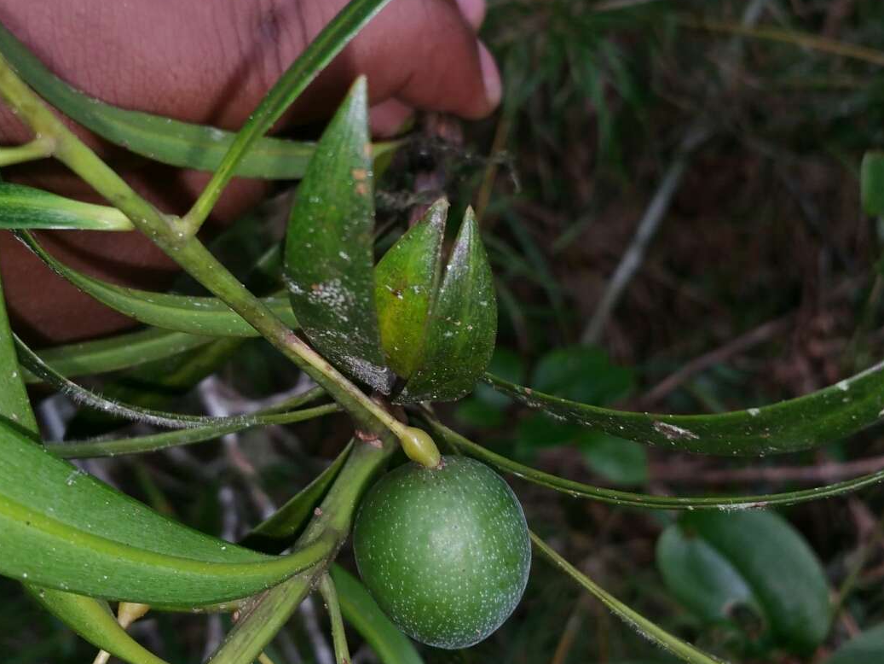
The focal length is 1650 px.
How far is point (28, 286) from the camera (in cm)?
27.8
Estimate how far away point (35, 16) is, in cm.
25.8
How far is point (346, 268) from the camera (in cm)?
17.8
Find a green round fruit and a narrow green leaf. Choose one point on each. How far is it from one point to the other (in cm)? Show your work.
Green round fruit: pixel (444, 551), depth ≈ 20.1 cm
Narrow green leaf: pixel (659, 500), depth ≈ 20.5 cm
Difference in the image plane ≈ 2.7 cm
Depth difference = 20.5 - 20.1 = 0.4 cm
Straight-line distance = √(difference in the image plane² + depth difference²) = √(2.7² + 0.4²) = 2.7 cm
